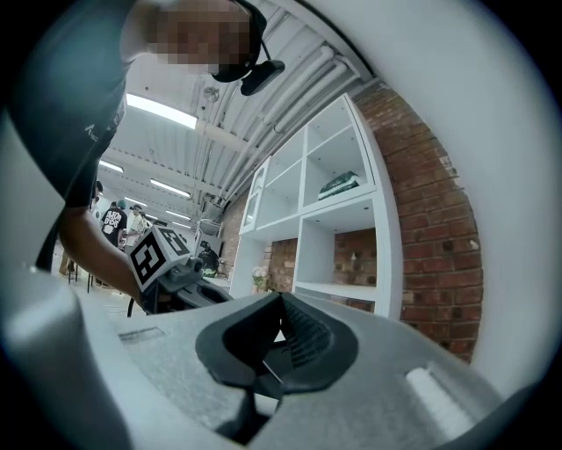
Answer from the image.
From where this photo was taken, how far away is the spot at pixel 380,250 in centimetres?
25.2 cm
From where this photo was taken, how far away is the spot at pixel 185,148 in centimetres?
214.0 cm
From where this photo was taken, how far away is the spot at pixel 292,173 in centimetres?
76.4 cm
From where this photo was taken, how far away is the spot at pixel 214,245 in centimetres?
285.5 cm
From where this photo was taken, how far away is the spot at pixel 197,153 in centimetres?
228.7 cm
